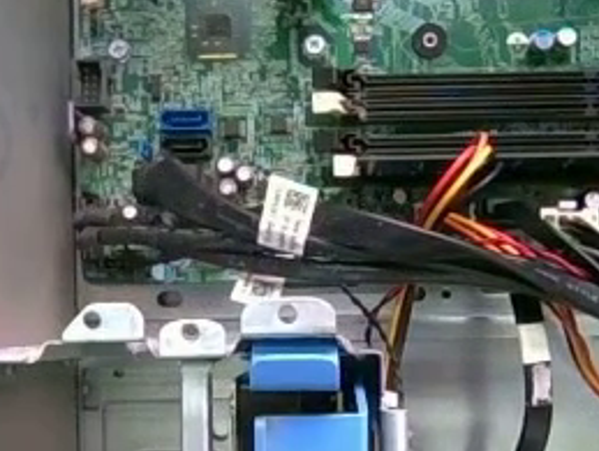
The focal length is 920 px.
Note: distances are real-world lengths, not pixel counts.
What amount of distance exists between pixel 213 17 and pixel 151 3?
22 millimetres

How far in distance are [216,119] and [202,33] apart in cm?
2.9

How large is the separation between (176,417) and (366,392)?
152 millimetres

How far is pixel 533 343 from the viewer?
10.23 inches

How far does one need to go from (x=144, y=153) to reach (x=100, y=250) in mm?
35

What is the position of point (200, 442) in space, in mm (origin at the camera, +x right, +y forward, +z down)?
(-19, 169, 41)

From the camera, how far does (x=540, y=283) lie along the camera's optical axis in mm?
246

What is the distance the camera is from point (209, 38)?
1.045 feet

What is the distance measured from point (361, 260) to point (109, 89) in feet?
0.399

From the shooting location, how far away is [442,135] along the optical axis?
0.307 metres

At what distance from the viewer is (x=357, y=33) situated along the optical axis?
0.317 meters

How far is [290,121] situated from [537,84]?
8.2 cm

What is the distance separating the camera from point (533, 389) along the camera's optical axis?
0.257m

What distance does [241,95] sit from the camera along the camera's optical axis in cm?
31.7

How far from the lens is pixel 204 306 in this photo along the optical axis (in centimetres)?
31.8

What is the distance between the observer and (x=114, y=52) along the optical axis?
1.039 ft

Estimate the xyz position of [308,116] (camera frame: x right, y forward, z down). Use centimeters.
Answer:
(0.3, 31.5, -3.6)

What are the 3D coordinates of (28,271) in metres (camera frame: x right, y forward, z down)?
(-0.078, 0.267, 0.014)
